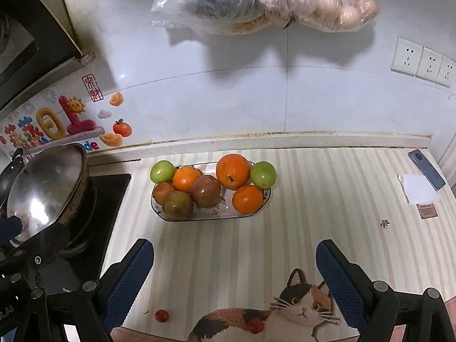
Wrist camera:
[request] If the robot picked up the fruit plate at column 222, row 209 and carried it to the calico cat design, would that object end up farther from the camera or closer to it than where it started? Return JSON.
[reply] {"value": "closer"}
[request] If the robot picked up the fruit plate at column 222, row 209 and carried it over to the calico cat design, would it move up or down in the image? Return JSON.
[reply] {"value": "down"}
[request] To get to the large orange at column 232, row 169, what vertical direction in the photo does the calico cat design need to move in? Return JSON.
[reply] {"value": "up"}
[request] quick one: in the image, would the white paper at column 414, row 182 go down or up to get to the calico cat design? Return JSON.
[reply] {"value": "down"}
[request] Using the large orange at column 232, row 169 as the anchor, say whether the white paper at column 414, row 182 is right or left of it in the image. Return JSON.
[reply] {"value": "right"}
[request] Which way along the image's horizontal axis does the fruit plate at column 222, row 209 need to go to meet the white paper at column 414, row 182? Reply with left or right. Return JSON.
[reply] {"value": "right"}
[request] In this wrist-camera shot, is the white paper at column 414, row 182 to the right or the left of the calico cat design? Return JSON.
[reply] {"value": "right"}
